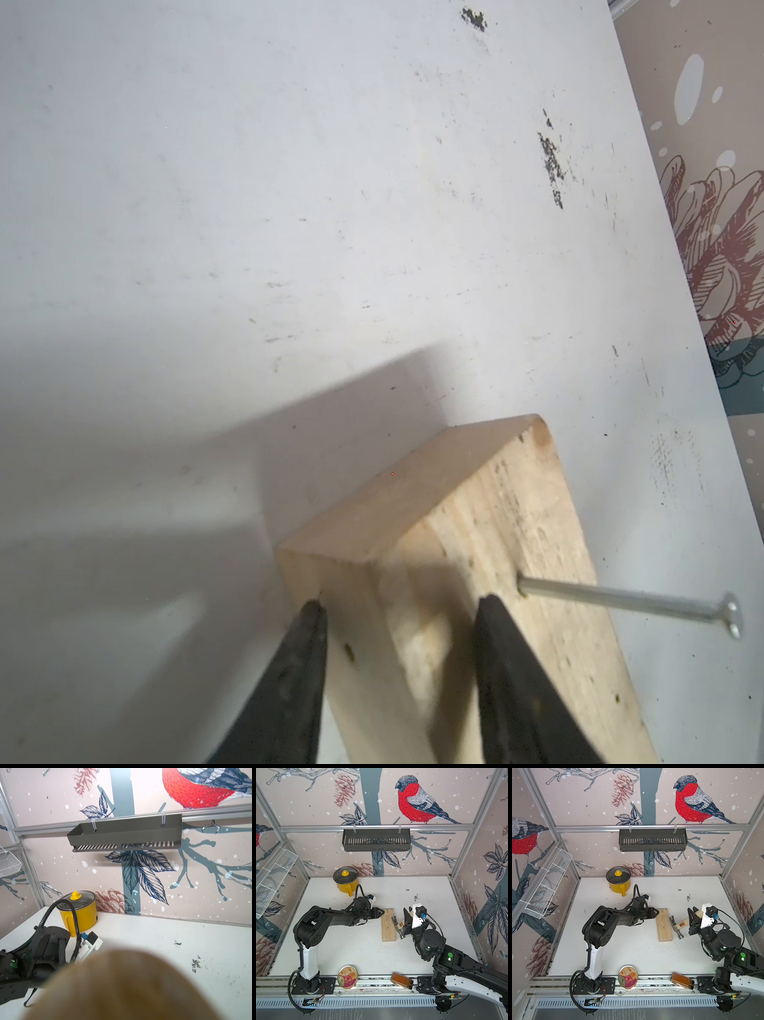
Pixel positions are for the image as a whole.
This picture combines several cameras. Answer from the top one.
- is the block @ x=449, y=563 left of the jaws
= no
